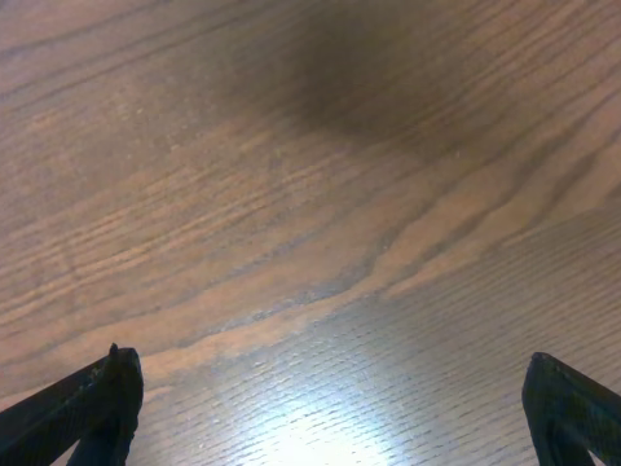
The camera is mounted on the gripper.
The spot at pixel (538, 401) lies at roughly 9.2 centimetres from the camera.
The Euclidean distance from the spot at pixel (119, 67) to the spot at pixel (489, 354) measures 28.4 centimetres.
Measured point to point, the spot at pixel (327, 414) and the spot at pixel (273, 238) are 10.9 centimetres apart.
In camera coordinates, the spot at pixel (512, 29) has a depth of 24.2 centimetres.
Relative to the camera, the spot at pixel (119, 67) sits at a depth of 26.6 centimetres.
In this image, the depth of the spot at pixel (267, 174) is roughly 25.5 centimetres.
